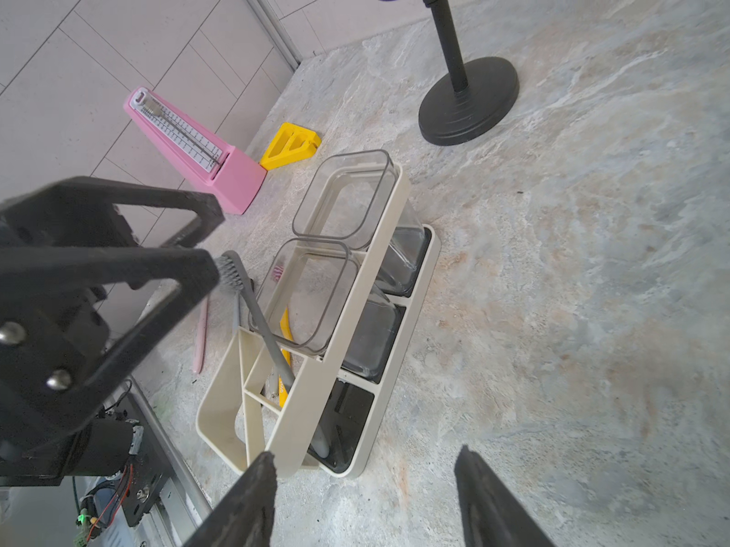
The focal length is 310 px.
Q1. Distance from camera: which is greater, the surface at column 608, row 62 or the surface at column 630, row 144?
A1. The surface at column 608, row 62

Q2. I need the actual distance from the surface at column 608, row 62 to the surface at column 593, row 324, not the on-screen one. A rough figure will do.
A2. 10 inches

Q3. What is the Euclidean distance between the surface at column 505, row 297 and the surface at column 394, row 529? A rough figure will do.
A3. 7 inches

Q4. I want the one farther from the camera, the surface at column 473, row 478 or the surface at column 593, row 324.
A4. The surface at column 593, row 324

